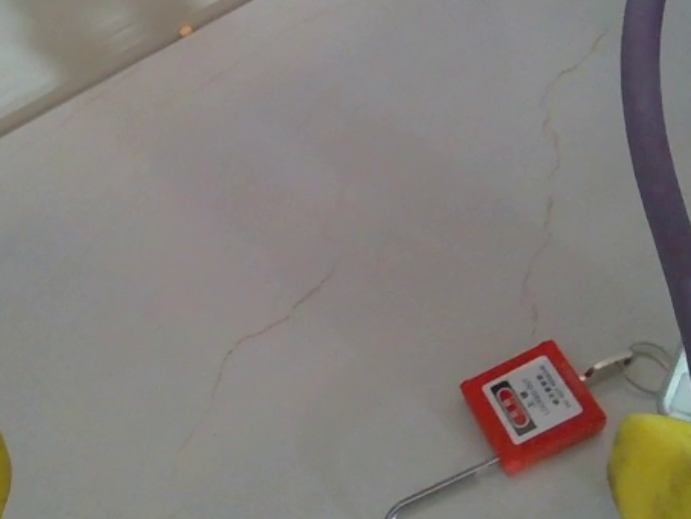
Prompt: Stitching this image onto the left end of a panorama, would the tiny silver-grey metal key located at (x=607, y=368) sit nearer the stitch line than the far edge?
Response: Yes.

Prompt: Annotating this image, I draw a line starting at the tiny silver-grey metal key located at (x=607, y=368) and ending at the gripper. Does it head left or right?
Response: Left.

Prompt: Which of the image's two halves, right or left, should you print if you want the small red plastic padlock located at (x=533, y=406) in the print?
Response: Right.

